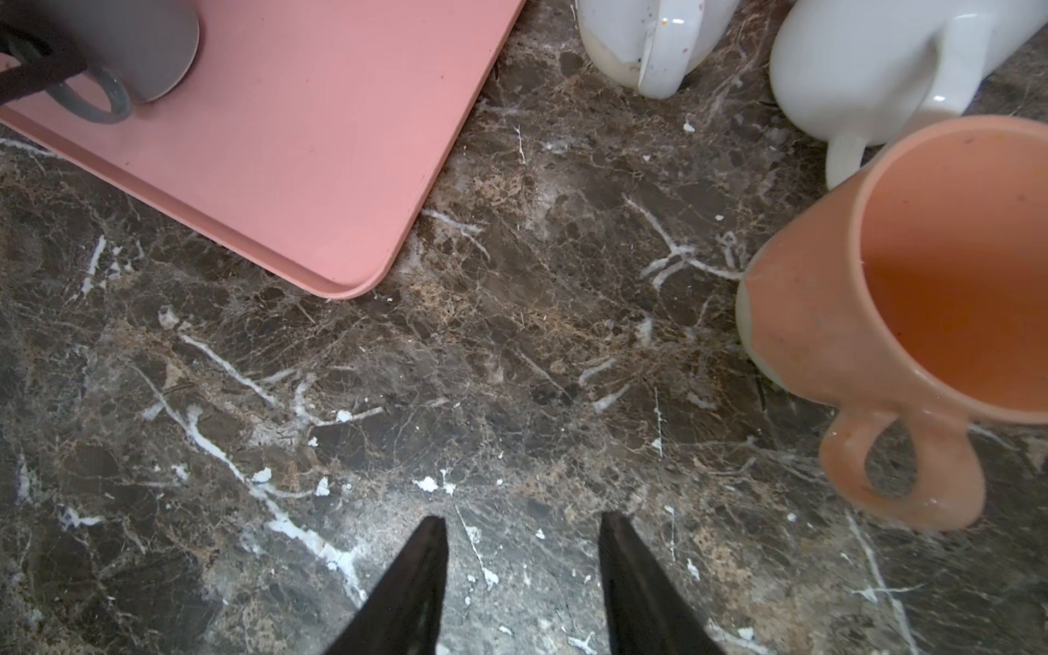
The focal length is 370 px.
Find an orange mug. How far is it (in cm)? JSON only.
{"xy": [933, 233], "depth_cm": 15.9}
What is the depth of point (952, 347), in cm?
15.9
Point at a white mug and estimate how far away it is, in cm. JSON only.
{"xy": [879, 66], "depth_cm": 16.7}
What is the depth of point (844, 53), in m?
0.17
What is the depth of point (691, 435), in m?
0.20
